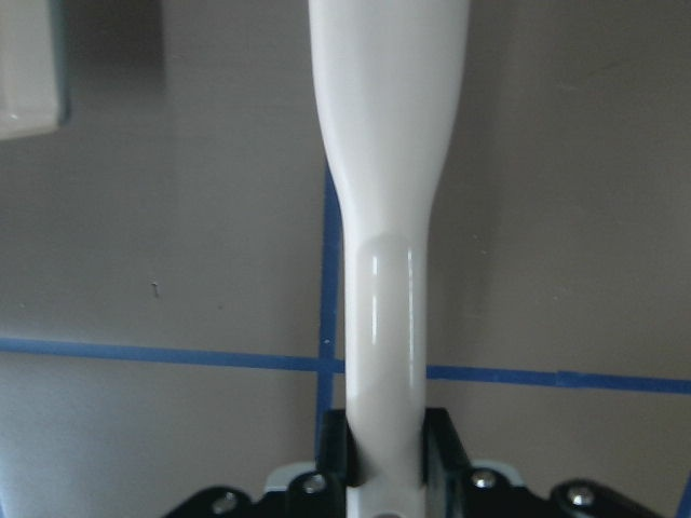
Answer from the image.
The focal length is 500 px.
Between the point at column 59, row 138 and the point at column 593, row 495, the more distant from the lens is the point at column 59, row 138.
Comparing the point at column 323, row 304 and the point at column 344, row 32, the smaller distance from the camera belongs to the point at column 344, row 32.
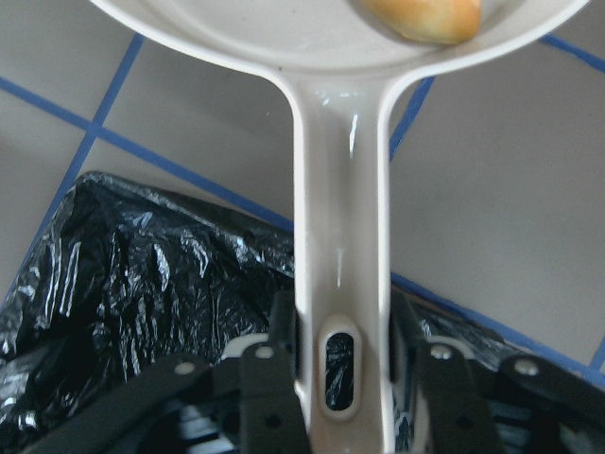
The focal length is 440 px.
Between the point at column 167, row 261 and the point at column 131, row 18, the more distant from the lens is the point at column 167, row 261.
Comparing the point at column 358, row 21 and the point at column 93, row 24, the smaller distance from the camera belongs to the point at column 358, row 21.
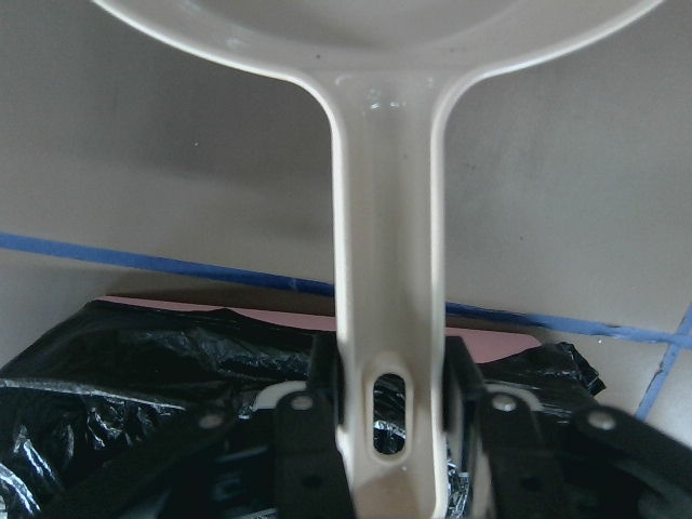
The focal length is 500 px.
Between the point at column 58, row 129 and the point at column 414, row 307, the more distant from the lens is the point at column 58, row 129.
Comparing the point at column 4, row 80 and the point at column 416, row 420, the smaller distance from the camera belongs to the point at column 416, row 420.
